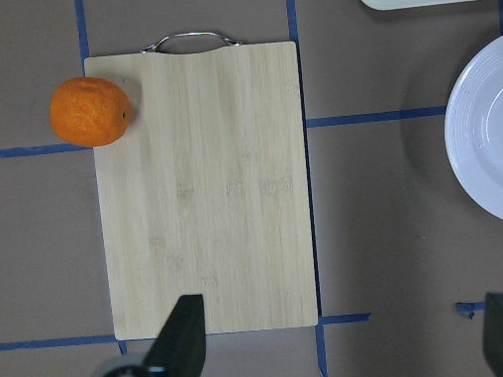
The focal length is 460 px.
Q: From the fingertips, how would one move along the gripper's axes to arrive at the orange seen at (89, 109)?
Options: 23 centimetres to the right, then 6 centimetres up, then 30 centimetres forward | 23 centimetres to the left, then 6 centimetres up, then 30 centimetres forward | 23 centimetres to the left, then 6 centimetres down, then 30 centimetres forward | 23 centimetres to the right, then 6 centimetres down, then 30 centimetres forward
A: 23 centimetres to the left, then 6 centimetres up, then 30 centimetres forward
